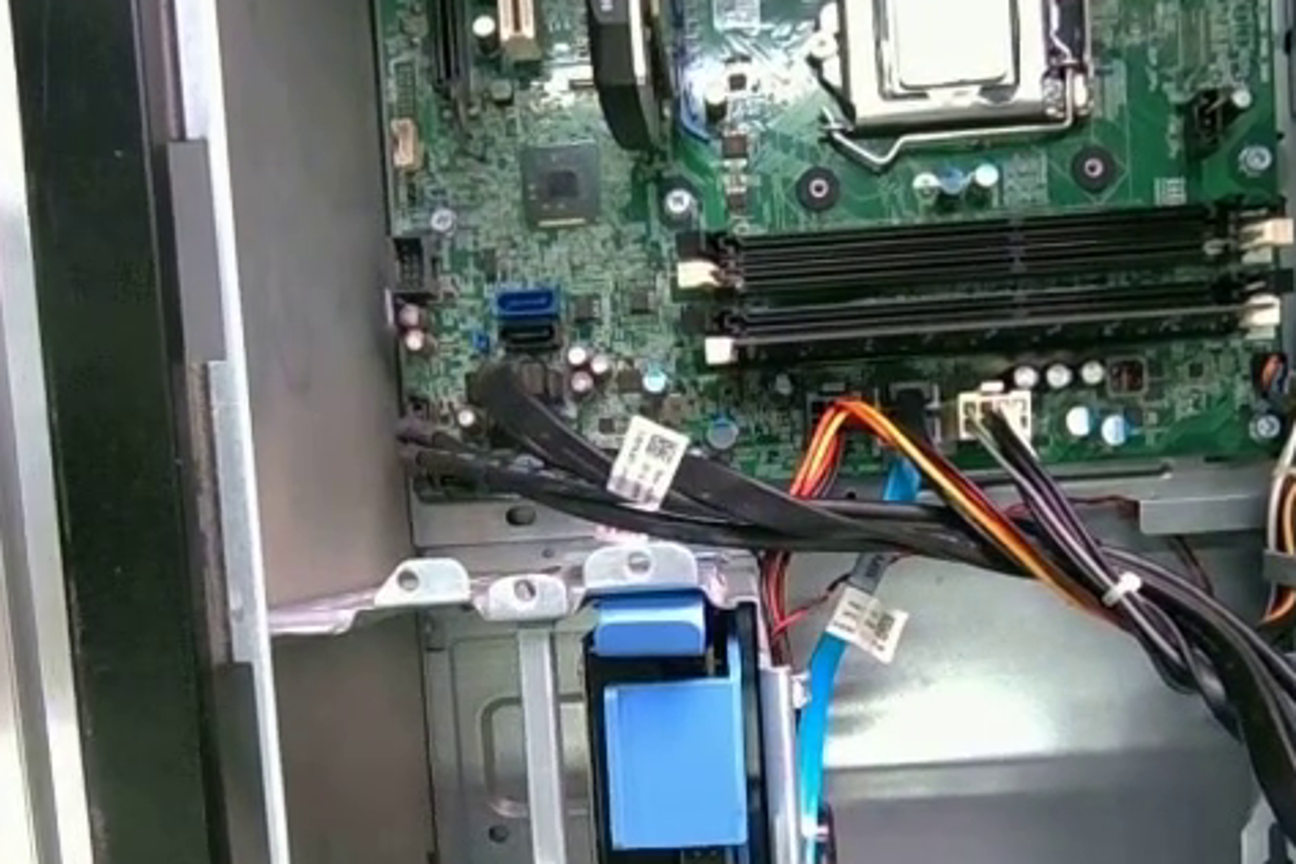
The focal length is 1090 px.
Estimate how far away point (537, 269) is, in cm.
30.2
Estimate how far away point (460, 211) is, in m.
0.302
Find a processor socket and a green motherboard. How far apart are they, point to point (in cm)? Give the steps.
Processor socket: at (939, 45), depth: about 28.9 cm
Green motherboard: at (520, 198), depth: about 30.1 cm
Gap across the image: about 12.0 cm
Depth gap = 30.1 - 28.9 = 1.2 cm
Straight-line distance = sqrt(gap across the image^2 + depth gap^2) = sqrt(12.0^2 + 1.2^2) = 12.1 cm
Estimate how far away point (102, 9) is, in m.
0.147
